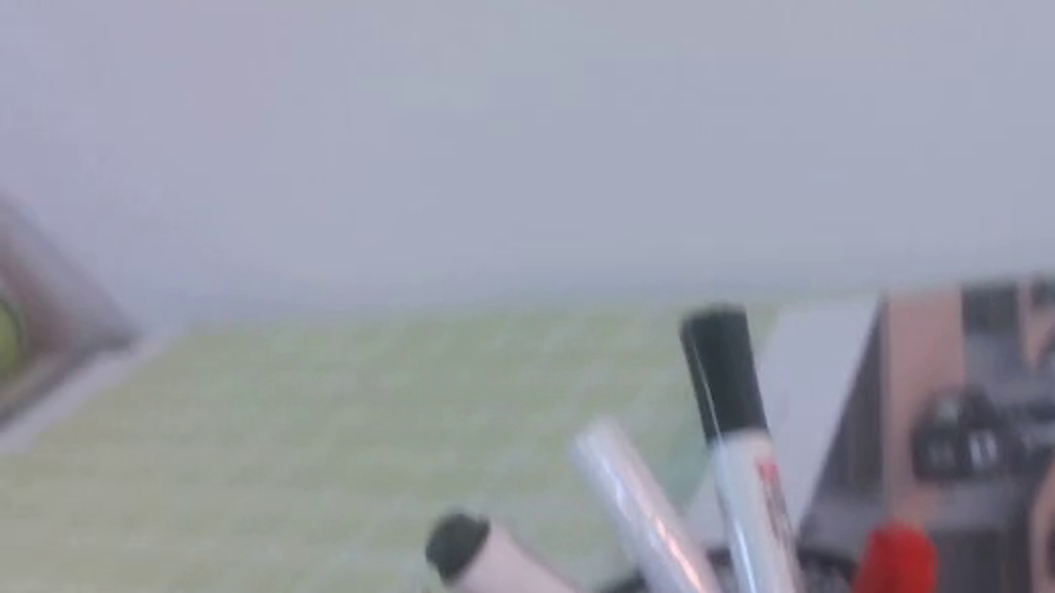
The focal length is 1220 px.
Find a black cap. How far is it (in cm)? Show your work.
Position in the image: (715, 334)
Edge pixels: (709, 309), (737, 432)
Apparent size = √((737 − 709)² + (432 − 309)²) = 126 px
Physical size ≈ 2.8 cm
Depth = focal length × physical size / apparent size = 1220 × 2.8 / 126 = 27.1 cm
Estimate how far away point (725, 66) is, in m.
0.579
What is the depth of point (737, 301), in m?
0.665
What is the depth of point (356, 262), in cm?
78.8
